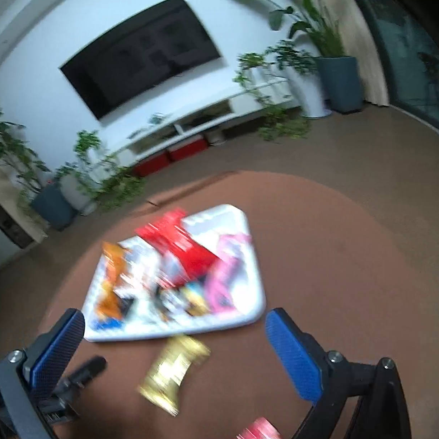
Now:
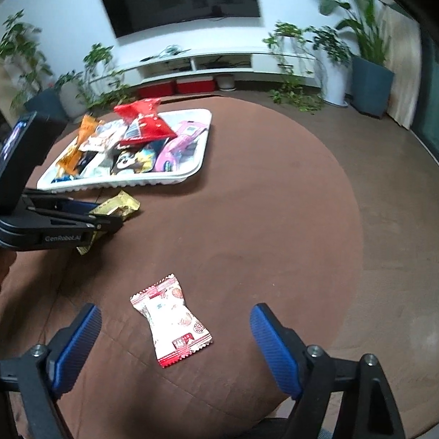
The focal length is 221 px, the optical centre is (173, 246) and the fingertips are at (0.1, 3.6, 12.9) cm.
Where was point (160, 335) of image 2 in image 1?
out of view
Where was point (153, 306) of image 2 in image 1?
out of view
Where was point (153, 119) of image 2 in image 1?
[188, 246]
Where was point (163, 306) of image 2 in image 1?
out of view
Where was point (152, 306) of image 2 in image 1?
out of view
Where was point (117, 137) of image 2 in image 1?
[154, 274]
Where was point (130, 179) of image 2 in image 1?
[190, 327]
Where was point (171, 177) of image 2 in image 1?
[238, 320]
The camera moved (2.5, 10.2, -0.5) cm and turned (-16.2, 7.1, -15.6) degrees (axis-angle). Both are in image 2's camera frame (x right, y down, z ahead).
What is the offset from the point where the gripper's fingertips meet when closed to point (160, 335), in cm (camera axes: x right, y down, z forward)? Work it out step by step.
Same point in image 1: out of view, so can't triangulate
Depth: about 16.1 cm
Right of the camera: about -1.0 cm
Down from the camera: about 6.8 cm
From the fingertips = (right, down, depth) - fingertips = (-1.0, 6.8, 16.1) - (0.1, 3.6, 12.9) = (-1.1, 3.2, 3.2) cm
Between the fingers? no
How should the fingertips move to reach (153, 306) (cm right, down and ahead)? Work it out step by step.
Same point in image 1: out of view, so can't triangulate
Depth: about 17.4 cm
Right of the camera = (x - centre x) * depth / focal length = (153 - 173) * 17.4 / 221 = -1.6 cm
Down from the camera = (y - centre y) * depth / focal length = (306 - 246) * 17.4 / 221 = 4.7 cm
From the fingertips = (right, down, depth) - fingertips = (-1.6, 4.7, 17.4) - (0.1, 3.6, 12.9) = (-1.7, 1.1, 4.5) cm
Between the fingers? no
